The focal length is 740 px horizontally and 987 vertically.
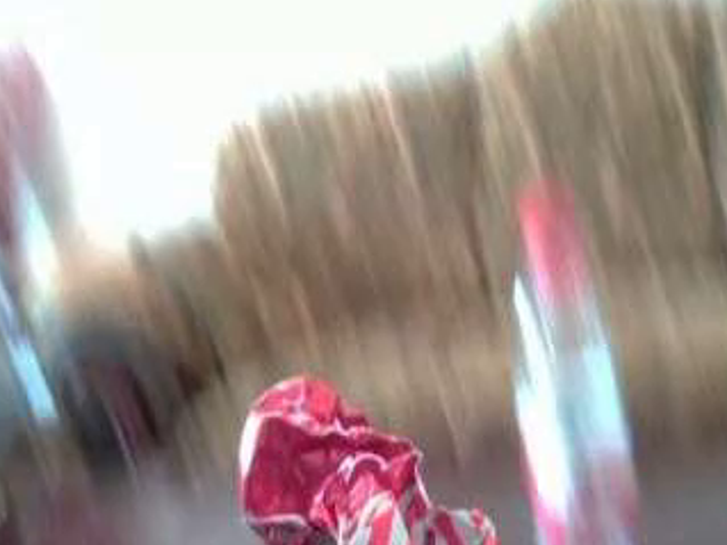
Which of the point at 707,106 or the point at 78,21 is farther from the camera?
the point at 78,21

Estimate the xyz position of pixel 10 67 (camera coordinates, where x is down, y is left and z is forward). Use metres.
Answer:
(-0.413, 0.965, 2.076)

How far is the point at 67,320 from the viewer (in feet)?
4.548

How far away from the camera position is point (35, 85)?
6.886 feet

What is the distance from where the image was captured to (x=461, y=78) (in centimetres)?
155.4

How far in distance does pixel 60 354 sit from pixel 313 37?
2.674 ft

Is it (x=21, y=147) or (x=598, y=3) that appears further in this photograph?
(x=21, y=147)

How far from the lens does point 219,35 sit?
1907 mm

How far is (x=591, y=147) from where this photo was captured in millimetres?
1433

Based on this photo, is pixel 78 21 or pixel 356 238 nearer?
pixel 356 238

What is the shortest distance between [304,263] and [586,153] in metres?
0.593

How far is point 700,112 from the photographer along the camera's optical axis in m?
1.378

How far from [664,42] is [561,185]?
10.27 inches

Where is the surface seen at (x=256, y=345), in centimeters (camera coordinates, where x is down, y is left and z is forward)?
(11.0, 21.2, 146.0)

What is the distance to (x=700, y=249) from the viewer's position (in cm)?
135.5

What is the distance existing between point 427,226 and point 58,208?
1168mm

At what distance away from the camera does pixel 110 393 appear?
1.358 meters
